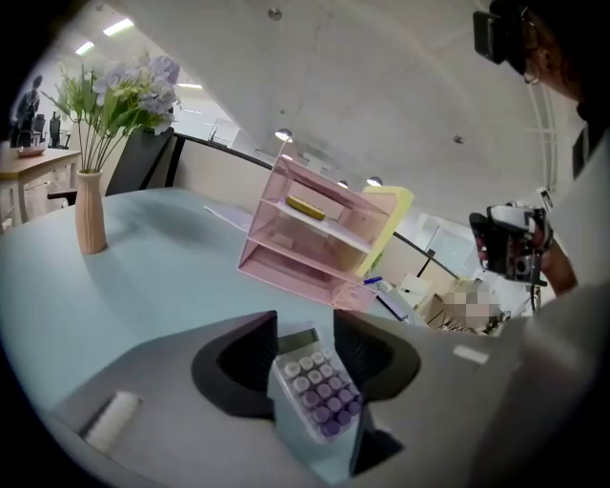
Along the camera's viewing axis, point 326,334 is 9.2 in out.
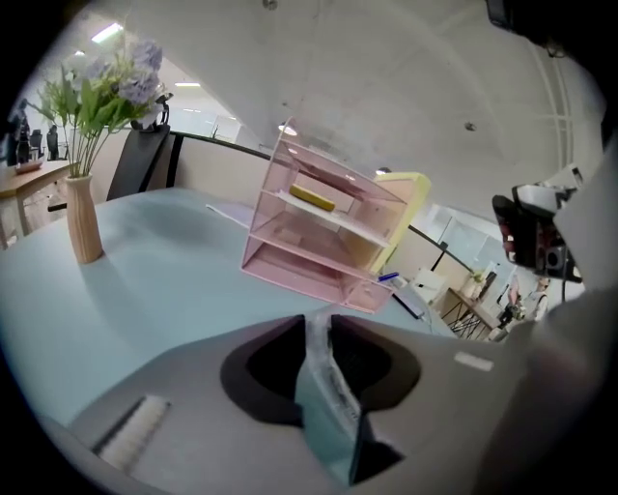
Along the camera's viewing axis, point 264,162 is 22.9 in out.
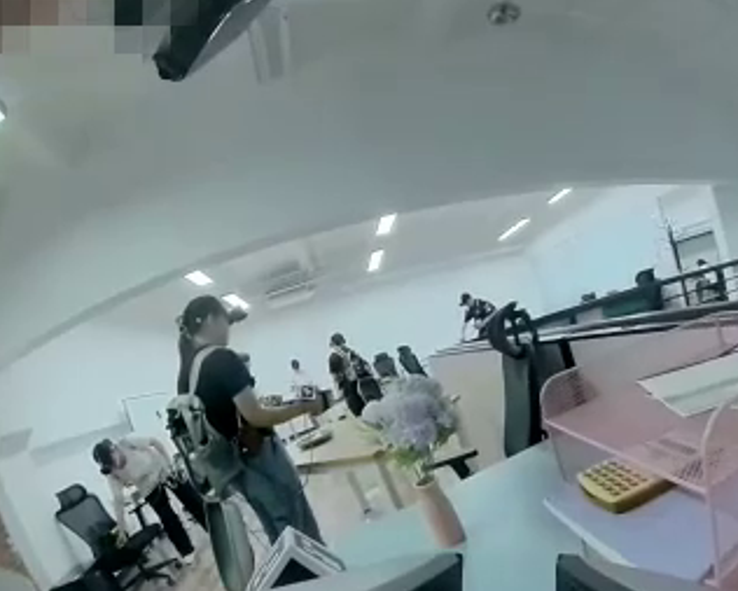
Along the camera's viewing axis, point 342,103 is 112.8 in out.
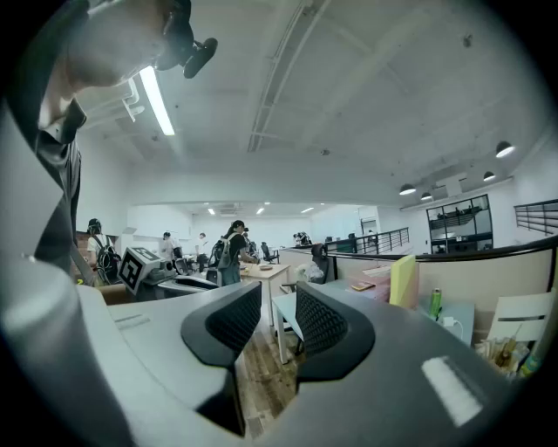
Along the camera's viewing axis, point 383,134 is 102.7 in out.
